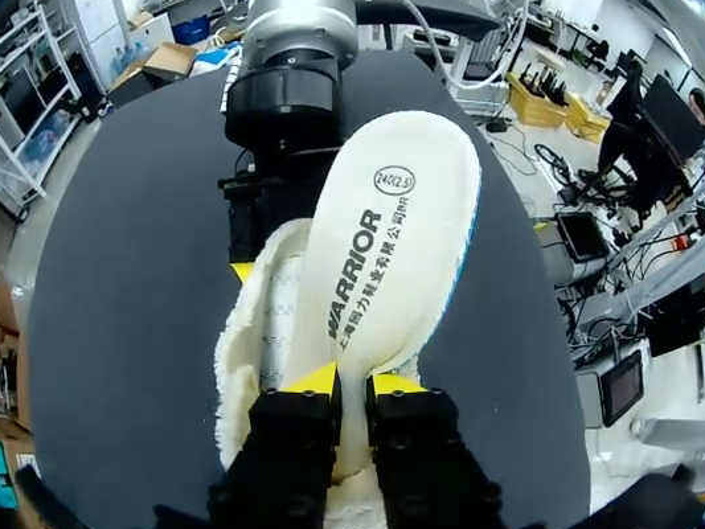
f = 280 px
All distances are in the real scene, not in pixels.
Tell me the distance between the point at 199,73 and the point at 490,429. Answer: approx. 128.5 centimetres
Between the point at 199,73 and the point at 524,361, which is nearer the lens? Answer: the point at 524,361
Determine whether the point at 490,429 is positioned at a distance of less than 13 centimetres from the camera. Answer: no
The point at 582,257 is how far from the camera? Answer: approx. 72.1 centimetres
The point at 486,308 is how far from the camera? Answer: approx. 22.1 centimetres
